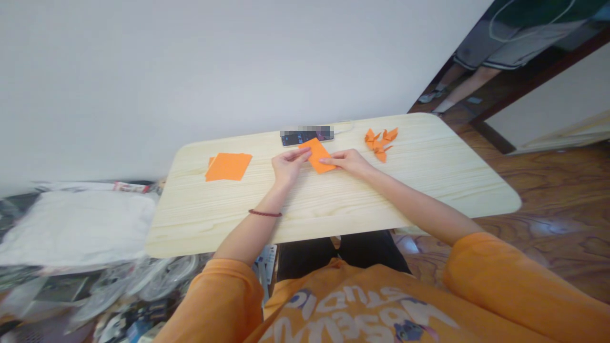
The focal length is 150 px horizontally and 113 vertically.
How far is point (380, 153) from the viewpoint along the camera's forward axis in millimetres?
384

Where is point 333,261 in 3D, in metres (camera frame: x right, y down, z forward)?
(0.067, 0.315, 0.405)

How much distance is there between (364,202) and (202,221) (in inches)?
14.02

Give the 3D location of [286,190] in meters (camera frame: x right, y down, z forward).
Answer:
(-0.043, 0.046, 0.305)

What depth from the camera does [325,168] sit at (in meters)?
0.348

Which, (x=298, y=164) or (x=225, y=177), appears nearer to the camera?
(x=298, y=164)

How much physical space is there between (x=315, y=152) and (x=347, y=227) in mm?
220

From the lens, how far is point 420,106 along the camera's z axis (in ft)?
4.949

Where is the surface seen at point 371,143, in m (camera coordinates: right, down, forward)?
(0.166, -0.103, 0.400)

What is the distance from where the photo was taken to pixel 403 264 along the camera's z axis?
0.405m

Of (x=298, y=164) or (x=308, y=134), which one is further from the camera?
(x=308, y=134)

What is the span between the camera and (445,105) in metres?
1.213

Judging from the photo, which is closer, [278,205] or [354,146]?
[278,205]

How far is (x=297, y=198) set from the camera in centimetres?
34.2

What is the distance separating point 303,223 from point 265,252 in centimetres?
82.3

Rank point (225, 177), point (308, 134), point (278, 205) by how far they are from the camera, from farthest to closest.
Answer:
point (308, 134) → point (225, 177) → point (278, 205)

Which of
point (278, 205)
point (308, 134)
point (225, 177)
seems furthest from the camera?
point (308, 134)

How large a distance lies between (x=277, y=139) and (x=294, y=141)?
5.5 cm

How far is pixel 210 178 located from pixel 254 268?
0.692m

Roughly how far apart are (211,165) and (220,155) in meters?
0.044

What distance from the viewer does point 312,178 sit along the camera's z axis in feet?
1.204

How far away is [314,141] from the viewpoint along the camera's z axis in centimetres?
33.7

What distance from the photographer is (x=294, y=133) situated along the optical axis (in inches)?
17.12
